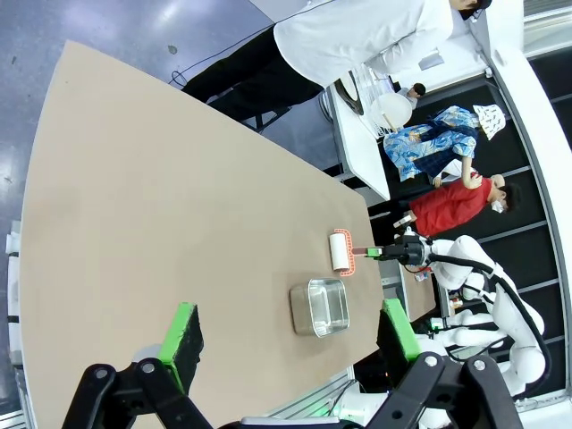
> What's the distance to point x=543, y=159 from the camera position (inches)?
136.2 in
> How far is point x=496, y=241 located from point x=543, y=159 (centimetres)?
141.6 cm
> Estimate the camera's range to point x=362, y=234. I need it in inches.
46.0 in
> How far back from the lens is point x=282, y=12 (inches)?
116.1 in
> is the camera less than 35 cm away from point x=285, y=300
Nope
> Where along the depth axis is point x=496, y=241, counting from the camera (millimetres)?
4084 mm
